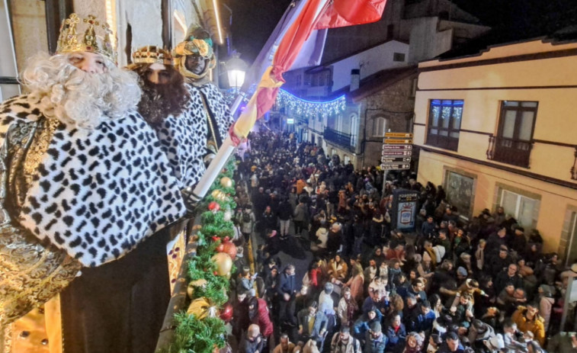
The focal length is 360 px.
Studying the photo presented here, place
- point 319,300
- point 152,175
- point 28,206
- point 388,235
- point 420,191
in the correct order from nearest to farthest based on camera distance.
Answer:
point 28,206 → point 152,175 → point 319,300 → point 388,235 → point 420,191

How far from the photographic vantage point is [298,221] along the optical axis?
11.9m

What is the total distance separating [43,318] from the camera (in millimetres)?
2648

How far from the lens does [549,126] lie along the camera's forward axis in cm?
1084

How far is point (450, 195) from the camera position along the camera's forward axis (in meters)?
15.5

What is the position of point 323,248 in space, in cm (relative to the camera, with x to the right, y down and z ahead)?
(93, 193, 970)

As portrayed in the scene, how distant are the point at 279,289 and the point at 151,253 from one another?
470 cm

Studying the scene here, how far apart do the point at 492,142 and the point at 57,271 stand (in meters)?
14.0

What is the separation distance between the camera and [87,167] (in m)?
2.06

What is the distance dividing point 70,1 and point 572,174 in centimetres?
1199

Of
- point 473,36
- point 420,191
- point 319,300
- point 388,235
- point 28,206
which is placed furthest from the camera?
point 473,36

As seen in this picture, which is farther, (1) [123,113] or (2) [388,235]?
(2) [388,235]

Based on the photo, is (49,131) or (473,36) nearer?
(49,131)

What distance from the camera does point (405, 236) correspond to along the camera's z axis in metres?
12.5

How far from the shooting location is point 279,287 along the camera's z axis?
695 centimetres

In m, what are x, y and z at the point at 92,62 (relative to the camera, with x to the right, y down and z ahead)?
(-1.17, -0.68, 2.18)

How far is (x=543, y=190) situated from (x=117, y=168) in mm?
12480

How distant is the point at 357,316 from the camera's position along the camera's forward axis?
6.64 meters

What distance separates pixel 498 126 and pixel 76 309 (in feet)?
45.6

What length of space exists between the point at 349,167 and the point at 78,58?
1485 cm

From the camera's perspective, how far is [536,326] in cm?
598

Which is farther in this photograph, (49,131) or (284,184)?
(284,184)

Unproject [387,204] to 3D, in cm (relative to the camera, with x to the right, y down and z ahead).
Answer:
(333, 95, 1225)
